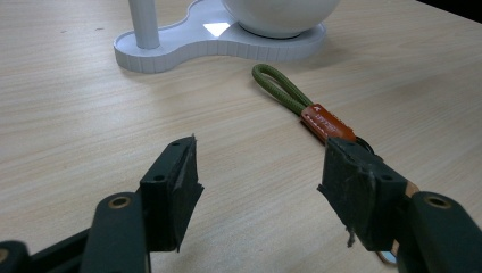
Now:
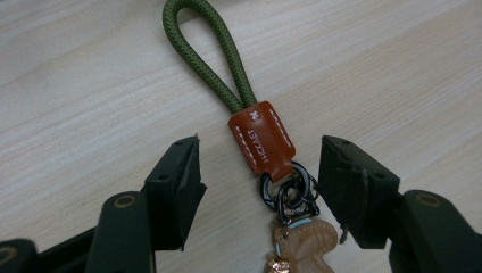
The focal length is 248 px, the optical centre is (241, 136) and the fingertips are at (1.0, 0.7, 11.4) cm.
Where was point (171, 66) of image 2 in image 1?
[256, 96]
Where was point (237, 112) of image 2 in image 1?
[304, 109]
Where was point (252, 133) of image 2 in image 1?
[319, 117]
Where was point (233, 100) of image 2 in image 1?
[300, 106]
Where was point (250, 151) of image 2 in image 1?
[321, 128]
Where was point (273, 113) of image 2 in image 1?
[328, 110]
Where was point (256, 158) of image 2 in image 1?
[327, 132]
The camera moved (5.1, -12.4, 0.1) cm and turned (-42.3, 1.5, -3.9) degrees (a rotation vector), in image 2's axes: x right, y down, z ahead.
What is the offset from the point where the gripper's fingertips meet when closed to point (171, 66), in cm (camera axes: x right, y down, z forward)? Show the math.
Same point in image 1: (256, 96)
Lens distortion: small
Corrected for the turn = (256, 96) rotated by (42.3, -1.5, 3.9) degrees = (269, -173)
Shift in y = -173 - 66 = -239 px
Pixels from centre = -173 - 136 = -309 px
Depth = (focal length · move down - pixels from centre · move ahead) / shift = (248 · (-12.4) - (-309) · 0.1) / (-239) = (-3075.2 - (-30.9)) / (-239) = -3044.3 / (-239) = 12.7 cm
Right of the camera = (x - centre x) · depth / focal length = (171 - 241) · 12.7 / 248 = -3.6 cm
Down from the camera = (y - centre y) · depth / focal length = (66 - 136) · 12.7 / 248 = -3.6 cm
Offset = (right, down, depth) - fingertips = (-3.6, -3.6, 12.7) - (1.0, 0.7, 11.4) = (-4.6, -4.3, 1.3) cm
Is that point where the fingertips would close? no
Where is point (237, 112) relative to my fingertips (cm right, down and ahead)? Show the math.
Same point in image 1: (304, 109)
Lens distortion: small
Corrected for the turn = (304, 109) rotated by (42.3, -1.5, 3.9) degrees = (337, -135)
Shift in y = -135 - 112 = -247 px
Pixels from centre = -135 - 136 = -271 px
Depth = (focal length · move down - pixels from centre · move ahead) / shift = (248 · (-12.4) - (-271) · 0.1) / (-247) = (-3075.2 - (-27.1)) / (-247) = -3048.1 / (-247) = 12.3 cm
Right of the camera = (x - centre x) · depth / focal length = (237 - 241) · 12.3 / 248 = -0.2 cm
Down from the camera = (y - centre y) · depth / focal length = (112 - 136) · 12.3 / 248 = -1.2 cm
Offset = (right, down, depth) - fingertips = (-0.2, -1.2, 12.3) - (1.0, 0.7, 11.4) = (-1.2, -1.9, 0.9) cm
Is that point where the fingertips would close? maybe
